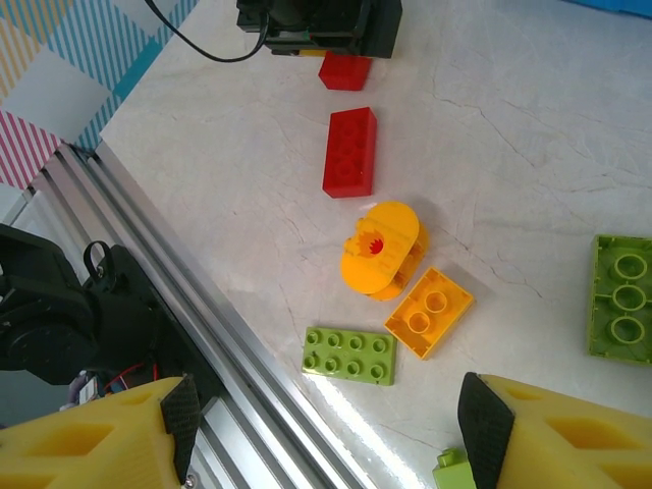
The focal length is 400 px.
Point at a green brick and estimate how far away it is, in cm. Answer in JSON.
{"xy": [351, 356], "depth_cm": 26.5}
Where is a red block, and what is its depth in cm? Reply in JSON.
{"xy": [351, 131], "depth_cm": 29.6}
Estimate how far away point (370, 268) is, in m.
0.250
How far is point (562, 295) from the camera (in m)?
0.229
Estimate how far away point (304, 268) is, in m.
0.308
